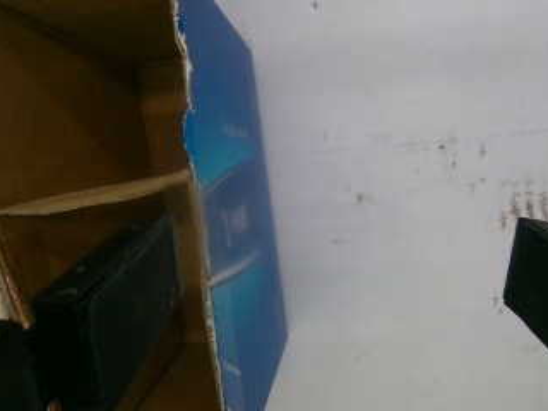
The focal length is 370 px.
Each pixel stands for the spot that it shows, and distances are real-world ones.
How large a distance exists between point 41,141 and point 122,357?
0.177m

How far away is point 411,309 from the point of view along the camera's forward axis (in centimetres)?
31.0

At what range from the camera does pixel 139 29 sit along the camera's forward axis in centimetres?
24.0

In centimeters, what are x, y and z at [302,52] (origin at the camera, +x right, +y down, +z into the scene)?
(2.3, -12.3, 29.5)

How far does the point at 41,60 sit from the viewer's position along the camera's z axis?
212mm

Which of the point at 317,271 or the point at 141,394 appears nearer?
the point at 141,394

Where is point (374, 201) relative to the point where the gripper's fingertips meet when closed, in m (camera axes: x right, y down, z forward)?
(0.064, -0.010, 0.191)

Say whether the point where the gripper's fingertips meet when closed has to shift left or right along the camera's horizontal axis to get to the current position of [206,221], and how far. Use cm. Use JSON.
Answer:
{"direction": "left", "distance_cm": 4.8}

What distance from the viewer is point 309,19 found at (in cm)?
29.1

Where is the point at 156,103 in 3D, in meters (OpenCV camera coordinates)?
(-0.096, -0.084, 0.314)

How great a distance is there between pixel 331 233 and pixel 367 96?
11.6 cm

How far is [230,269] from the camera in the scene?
189mm

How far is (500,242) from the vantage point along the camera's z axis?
0.290m

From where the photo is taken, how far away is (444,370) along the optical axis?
0.314 metres

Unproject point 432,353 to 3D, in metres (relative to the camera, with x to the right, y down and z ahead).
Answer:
(0.139, 0.130, 0.313)

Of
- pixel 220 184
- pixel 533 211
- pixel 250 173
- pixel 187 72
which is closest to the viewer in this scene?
pixel 187 72

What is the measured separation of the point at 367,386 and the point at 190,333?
16.7 centimetres

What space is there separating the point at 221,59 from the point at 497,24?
21.5 cm

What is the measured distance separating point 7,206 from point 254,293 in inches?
5.29

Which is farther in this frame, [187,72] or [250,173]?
[250,173]

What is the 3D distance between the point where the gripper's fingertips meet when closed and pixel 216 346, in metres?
0.088

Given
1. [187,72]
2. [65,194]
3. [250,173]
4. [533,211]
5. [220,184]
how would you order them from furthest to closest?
[533,211] → [250,173] → [65,194] → [220,184] → [187,72]

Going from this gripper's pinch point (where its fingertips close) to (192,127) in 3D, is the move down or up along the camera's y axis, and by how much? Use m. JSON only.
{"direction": "up", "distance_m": 0.038}

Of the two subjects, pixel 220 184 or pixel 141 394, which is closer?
pixel 220 184

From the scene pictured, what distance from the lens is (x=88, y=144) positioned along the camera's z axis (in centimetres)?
24.5

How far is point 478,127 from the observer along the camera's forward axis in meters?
0.281

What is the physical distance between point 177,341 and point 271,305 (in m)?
0.106
